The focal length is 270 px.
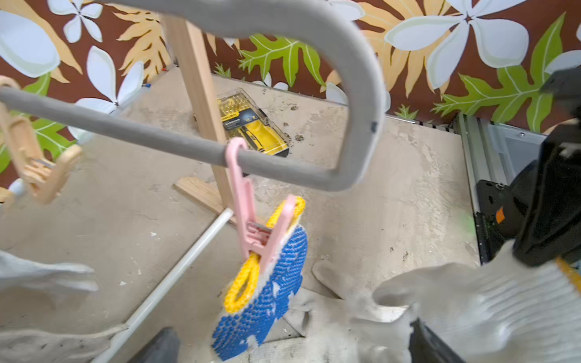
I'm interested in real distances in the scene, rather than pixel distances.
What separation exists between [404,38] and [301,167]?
0.568 m

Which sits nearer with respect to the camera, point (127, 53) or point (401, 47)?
point (401, 47)

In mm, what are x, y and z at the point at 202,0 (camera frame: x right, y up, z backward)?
(-25, 47, -77)

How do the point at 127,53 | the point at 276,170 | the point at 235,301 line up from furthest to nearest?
the point at 127,53 → the point at 235,301 → the point at 276,170

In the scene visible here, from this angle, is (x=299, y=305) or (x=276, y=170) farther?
(x=299, y=305)

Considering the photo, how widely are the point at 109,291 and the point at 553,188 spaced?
1.487 ft

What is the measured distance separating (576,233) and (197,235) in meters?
0.394

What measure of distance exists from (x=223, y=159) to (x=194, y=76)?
159mm

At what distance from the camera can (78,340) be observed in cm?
22.7

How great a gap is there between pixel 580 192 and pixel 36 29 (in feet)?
2.225

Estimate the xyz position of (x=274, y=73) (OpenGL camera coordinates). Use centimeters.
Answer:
(-4.1, 26.4, -71.4)

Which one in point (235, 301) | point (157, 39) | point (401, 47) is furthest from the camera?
point (157, 39)

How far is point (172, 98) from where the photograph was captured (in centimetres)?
61.2

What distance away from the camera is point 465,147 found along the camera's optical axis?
1.821 feet

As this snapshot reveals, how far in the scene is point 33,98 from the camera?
0.133 meters

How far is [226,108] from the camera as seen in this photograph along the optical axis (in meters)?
0.536

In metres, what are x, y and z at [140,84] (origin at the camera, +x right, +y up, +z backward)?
(-0.361, 0.219, -0.666)

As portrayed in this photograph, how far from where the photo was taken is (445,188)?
483 millimetres

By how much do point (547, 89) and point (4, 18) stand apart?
63.7 centimetres

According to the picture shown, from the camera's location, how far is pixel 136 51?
63.3 centimetres

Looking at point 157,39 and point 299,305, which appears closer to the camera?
point 299,305

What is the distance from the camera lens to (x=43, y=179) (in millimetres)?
164

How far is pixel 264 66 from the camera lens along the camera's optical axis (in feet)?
2.328
